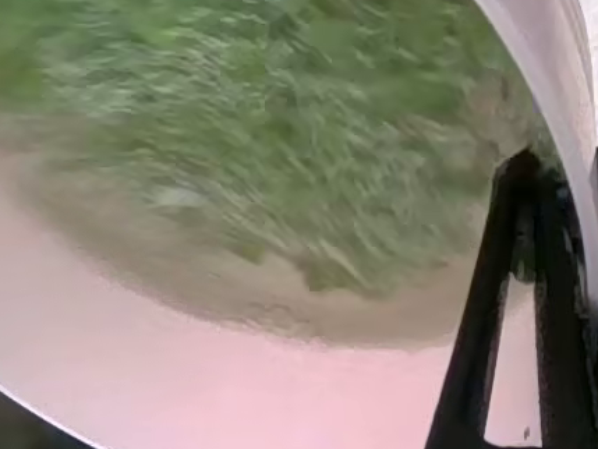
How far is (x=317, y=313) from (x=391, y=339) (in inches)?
0.70

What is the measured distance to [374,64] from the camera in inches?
6.26

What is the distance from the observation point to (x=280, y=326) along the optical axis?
0.661ft

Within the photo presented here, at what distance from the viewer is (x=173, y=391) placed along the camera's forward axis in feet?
0.658

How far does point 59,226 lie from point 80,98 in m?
0.030

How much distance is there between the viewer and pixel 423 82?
156 mm

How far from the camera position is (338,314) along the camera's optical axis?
19.5cm

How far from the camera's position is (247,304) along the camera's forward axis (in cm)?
20.4

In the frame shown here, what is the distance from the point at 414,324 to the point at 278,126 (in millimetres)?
49

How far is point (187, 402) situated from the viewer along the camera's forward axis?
19.9cm

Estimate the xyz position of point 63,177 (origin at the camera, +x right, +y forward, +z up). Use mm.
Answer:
(-48, 205, 10)

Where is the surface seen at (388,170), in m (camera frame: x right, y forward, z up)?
(0.017, 0.171, 0.010)

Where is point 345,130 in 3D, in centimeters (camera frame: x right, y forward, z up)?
(0.9, 17.0, 1.8)

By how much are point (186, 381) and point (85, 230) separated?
0.129ft

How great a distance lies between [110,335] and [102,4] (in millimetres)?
70

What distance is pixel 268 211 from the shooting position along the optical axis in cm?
19.1

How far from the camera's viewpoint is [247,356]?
0.201m
